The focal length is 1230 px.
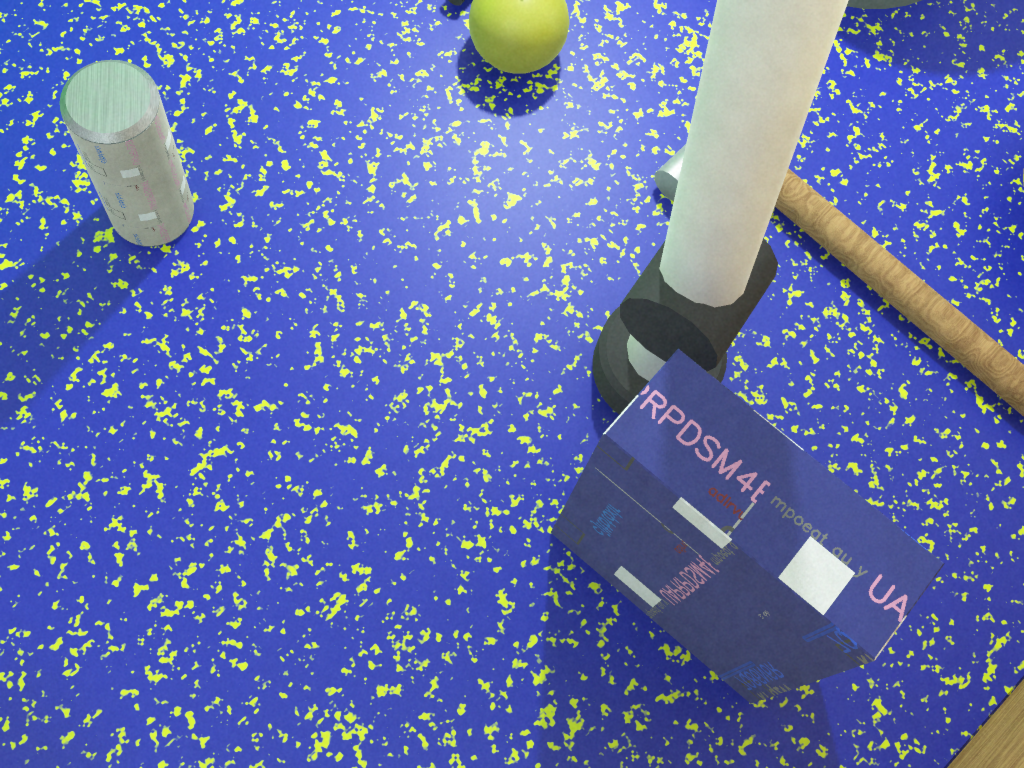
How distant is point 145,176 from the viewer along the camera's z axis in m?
0.706

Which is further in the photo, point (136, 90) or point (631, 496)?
point (136, 90)

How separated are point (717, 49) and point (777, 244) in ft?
1.219

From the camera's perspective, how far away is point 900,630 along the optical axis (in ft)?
2.451

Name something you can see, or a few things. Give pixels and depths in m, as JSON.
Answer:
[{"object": "box", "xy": [740, 538], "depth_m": 0.549}]

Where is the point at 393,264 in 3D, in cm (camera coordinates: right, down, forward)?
(-7.7, -7.7, 79.9)

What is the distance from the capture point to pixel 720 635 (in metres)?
0.665

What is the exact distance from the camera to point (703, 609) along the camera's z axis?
65.1 centimetres

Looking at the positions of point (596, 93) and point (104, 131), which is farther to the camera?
point (596, 93)

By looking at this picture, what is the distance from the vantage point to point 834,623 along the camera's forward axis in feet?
1.773

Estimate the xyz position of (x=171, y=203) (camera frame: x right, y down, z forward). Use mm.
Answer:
(-207, -110, 750)

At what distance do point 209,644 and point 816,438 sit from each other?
1.288 feet

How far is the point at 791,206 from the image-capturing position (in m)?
0.817

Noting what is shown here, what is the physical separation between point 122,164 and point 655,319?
0.308 m

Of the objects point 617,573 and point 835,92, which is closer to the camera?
point 617,573

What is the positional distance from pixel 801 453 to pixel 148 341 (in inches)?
16.34

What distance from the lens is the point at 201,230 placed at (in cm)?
79.4

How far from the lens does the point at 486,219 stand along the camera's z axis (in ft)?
2.676
